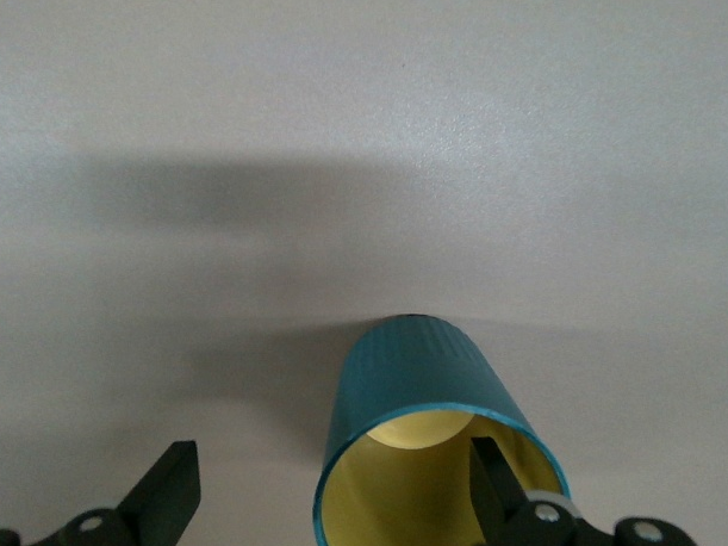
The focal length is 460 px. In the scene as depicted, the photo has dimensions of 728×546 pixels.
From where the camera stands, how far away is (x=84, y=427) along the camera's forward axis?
0.249 meters

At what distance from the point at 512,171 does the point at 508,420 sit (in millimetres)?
120

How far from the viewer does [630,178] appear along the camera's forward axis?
0.706 ft

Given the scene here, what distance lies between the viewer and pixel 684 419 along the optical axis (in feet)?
0.805

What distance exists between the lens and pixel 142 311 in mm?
233

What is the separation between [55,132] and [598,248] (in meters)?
0.263

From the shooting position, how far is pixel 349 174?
21.6 cm

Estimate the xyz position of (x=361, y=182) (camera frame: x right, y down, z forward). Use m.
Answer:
(-0.001, -0.042, 0.217)

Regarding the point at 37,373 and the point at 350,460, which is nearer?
the point at 350,460

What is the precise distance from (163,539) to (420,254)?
0.154 metres

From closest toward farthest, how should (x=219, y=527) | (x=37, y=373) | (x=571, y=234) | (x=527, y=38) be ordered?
(x=527, y=38)
(x=571, y=234)
(x=37, y=373)
(x=219, y=527)

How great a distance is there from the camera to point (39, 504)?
10.28 inches

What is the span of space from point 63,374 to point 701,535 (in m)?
0.369

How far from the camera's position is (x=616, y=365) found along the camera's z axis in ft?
0.782

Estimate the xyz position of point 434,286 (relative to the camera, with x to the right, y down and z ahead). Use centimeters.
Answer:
(3.5, 0.7, 22.9)

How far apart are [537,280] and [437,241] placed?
5.4cm

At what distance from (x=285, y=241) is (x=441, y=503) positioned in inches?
5.59

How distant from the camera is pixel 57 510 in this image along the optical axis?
0.262m

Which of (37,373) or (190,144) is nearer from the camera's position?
(190,144)

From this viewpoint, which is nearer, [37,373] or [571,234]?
[571,234]

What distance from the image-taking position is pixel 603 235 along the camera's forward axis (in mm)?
222

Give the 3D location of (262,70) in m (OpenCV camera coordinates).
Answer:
(-0.045, -0.090, 0.206)

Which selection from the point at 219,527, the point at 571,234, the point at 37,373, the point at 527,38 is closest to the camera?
the point at 527,38
